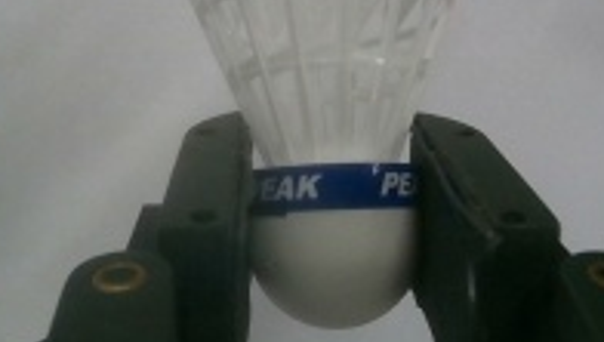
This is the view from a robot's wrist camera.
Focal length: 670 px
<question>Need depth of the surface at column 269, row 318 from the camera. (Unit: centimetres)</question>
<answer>20 centimetres</answer>
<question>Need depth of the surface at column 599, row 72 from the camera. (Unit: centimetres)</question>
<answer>29 centimetres</answer>
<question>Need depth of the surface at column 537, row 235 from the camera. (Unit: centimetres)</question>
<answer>8 centimetres</answer>
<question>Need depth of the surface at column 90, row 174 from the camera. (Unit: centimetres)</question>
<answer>19 centimetres</answer>
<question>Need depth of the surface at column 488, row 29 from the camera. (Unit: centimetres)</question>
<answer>27 centimetres</answer>
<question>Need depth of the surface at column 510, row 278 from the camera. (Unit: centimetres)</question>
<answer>8 centimetres</answer>
